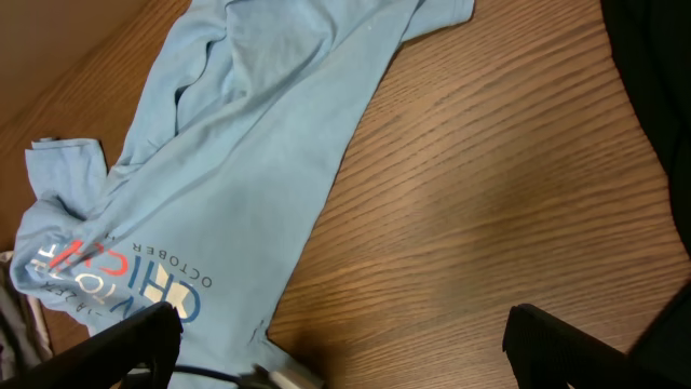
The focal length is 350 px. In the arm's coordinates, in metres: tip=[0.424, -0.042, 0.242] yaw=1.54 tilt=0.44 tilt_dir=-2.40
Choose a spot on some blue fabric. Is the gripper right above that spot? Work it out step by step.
Blue fabric: pixel (180, 230)
Where the gripper would land: (427, 200)
Offset right in the image ≈ -0.299 m
Offset up in the image ≈ -0.052 m
Image right, in the arm's axes = (cos(yaw), sin(yaw)) = (cos(1.54), sin(1.54)) = (0.031, 1.000)
Image up, in the arm's axes = (-sin(yaw), cos(yaw)) = (-1.000, 0.031)
Move = offset right × image right + offset up × image up = -0.299 × (0.031, 1.000) + (-0.052) × (-1.000, 0.031) = (0.043, -0.301) m
Goal = tip + move = (0.424, -0.042) + (0.043, -0.301) = (0.467, -0.343) m
Length of the move = √(0.043² + (-0.301)²) = 0.304 m
Lined up (within 0.02 m)? 0.304 ≥ 0.02, so no
